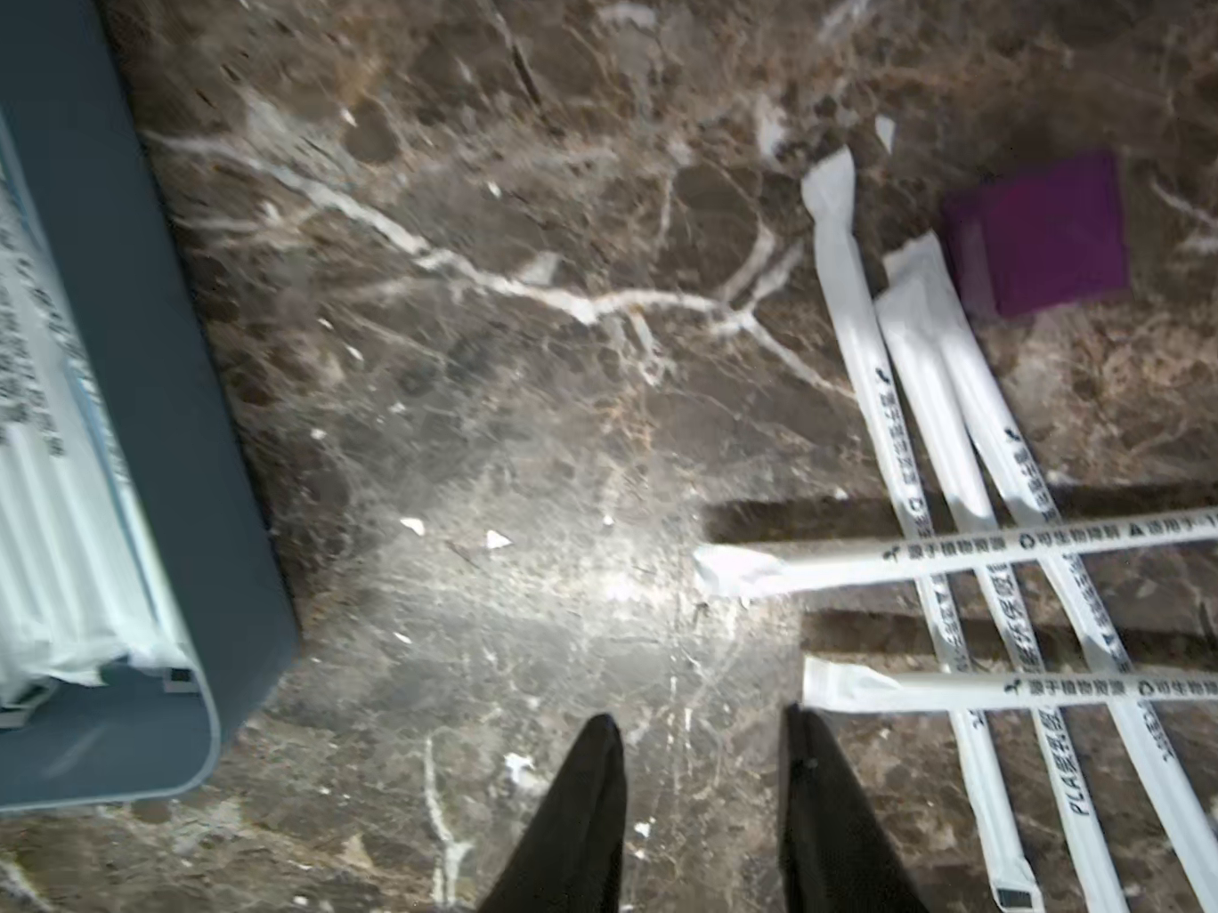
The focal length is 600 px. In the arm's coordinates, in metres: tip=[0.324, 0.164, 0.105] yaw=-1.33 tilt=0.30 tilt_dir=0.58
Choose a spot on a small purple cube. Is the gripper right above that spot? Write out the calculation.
Small purple cube: at (1043, 233)
Going straight down, the gripper lands at: (730, 509)
Error right in the image ≈ 0.071 m
Error up in the image ≈ 0.076 m
Image right, in the arm's axes = (cos(yaw), sin(yaw)) = (cos(-1.33), sin(-1.33)) = (0.238, -0.971)
Image up, in the arm's axes = (-sin(yaw), cos(yaw)) = (0.971, 0.238)
Move = error right * image right + error up * image up = 0.071 * (0.238, -0.971) + 0.076 * (0.971, 0.238) = (0.091, -0.051) m
New position = tip + move = (0.324, 0.164) + (0.091, -0.051) = (0.415, 0.113) m
Distance to move = sqrt(0.091^2 + (-0.051)^2) = 0.104 m
Lined up (within 0.02 m)? 0.104 >= 0.02, so no
